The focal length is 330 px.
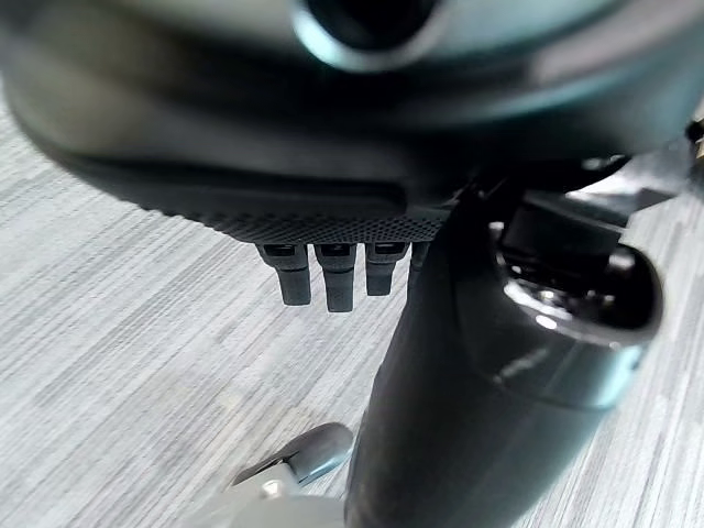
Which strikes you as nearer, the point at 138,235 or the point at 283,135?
the point at 283,135

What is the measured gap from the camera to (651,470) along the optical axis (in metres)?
0.725

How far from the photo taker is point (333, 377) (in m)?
0.572

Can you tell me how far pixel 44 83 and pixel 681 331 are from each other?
1.182 meters

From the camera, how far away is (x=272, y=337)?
570mm

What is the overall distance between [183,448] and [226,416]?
0.224 ft

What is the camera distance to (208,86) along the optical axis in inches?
1.75

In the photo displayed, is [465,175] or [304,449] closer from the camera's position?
[465,175]

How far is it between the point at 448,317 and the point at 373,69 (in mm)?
40

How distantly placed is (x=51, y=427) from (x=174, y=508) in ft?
0.679

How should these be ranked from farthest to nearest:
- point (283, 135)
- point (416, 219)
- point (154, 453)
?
point (154, 453) → point (416, 219) → point (283, 135)

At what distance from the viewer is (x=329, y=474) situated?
20.04 inches

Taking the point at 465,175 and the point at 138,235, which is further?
the point at 138,235

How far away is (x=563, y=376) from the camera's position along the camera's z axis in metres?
0.051

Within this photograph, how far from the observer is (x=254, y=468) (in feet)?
1.622

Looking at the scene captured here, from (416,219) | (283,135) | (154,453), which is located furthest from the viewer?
(154,453)

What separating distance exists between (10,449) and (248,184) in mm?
657

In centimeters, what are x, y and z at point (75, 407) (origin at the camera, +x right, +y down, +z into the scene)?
(-41.7, 18.5, 47.7)

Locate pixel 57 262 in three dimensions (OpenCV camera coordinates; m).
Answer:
(-0.487, -0.025, 0.526)

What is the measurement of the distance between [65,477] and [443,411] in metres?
0.624

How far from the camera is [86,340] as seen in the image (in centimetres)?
50.4

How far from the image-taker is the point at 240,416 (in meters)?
0.521

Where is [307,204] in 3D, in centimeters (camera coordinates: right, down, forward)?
(-1.1, -1.4, 6.4)
